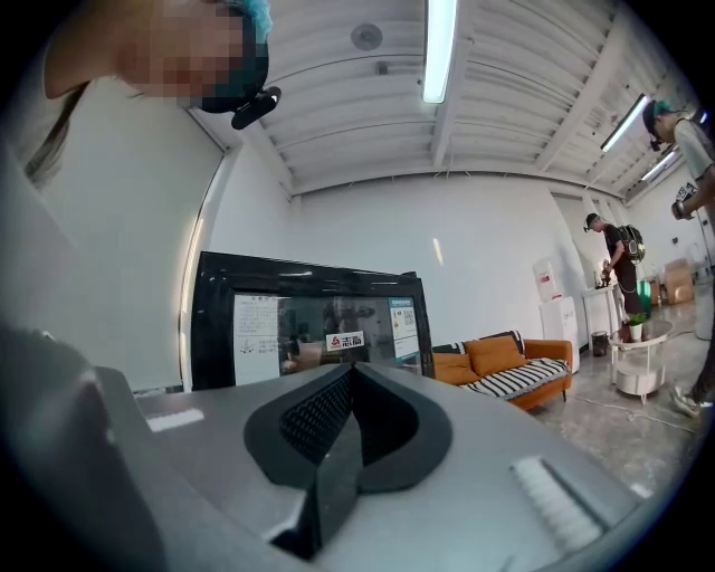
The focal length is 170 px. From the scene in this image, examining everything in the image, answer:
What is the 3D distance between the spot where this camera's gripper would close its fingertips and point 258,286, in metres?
0.158

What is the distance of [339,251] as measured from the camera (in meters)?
1.855

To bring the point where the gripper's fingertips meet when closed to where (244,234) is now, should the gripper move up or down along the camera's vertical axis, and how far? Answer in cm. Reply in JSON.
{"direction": "up", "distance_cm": 43.9}

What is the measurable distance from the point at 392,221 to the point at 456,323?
127.6 cm

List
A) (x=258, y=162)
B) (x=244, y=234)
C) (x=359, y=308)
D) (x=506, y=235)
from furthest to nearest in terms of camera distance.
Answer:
(x=506, y=235) → (x=258, y=162) → (x=244, y=234) → (x=359, y=308)

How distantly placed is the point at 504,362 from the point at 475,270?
93.5 centimetres

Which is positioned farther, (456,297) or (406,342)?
(456,297)

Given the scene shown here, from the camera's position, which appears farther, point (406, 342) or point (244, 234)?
point (244, 234)

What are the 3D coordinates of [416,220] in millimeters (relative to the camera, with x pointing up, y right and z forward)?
(684, 688, 1789)

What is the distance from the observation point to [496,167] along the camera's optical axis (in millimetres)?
1660

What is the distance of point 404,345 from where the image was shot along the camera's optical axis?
294mm

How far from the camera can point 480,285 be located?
1.520 m

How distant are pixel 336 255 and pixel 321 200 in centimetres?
83.2

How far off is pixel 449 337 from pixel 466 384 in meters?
0.520

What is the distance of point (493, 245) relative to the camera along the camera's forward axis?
1577 millimetres

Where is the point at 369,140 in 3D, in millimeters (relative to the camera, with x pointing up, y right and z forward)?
(1598, 159, 1587)

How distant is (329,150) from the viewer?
1675mm

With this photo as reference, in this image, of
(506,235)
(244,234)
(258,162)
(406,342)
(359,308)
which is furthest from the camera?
(506,235)

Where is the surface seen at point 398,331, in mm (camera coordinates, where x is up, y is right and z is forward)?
(-91, 78, 295)

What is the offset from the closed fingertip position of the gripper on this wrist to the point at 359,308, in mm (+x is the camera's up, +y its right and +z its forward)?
(11, 13, 143)

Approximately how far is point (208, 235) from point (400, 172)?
2.094m

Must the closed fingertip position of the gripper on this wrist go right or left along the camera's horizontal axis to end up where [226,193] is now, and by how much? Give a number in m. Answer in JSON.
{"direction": "left", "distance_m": 0.965}

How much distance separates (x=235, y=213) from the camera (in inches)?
43.85

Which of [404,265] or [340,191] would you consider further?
[340,191]

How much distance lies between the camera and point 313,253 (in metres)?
1.904

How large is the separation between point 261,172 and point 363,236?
130.5cm

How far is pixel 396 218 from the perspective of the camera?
1.835 metres
